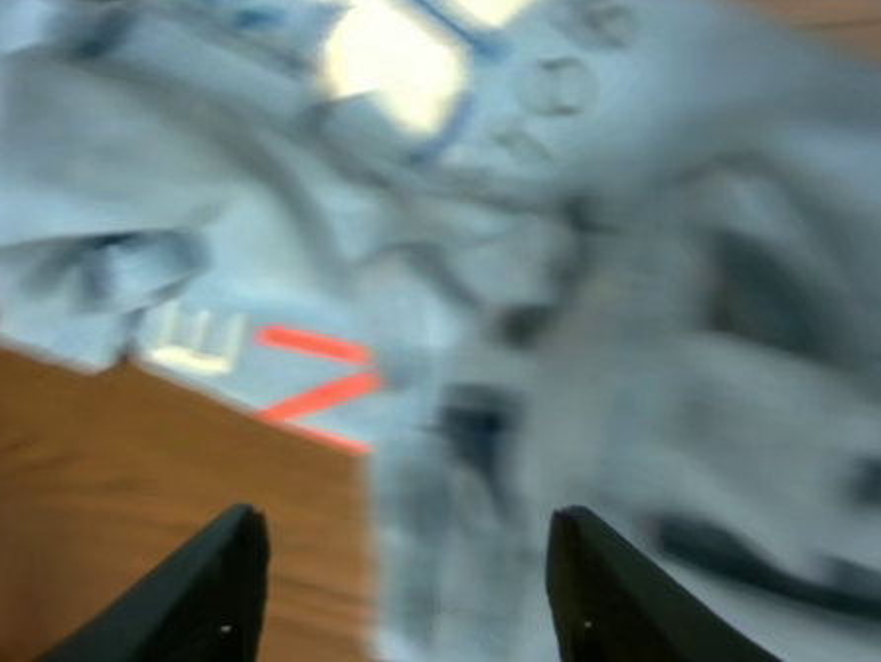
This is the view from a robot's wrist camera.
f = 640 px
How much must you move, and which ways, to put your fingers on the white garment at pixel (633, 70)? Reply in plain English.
Estimate: 5.7 centimetres right, 5.8 centimetres up and 10.1 centimetres forward.

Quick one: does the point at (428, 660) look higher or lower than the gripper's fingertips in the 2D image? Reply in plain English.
In the 2D image, the point at (428, 660) appears lower than the gripper's fingertips.

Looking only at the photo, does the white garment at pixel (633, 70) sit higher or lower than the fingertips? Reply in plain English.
In the photo, the white garment at pixel (633, 70) appears higher than the fingertips.

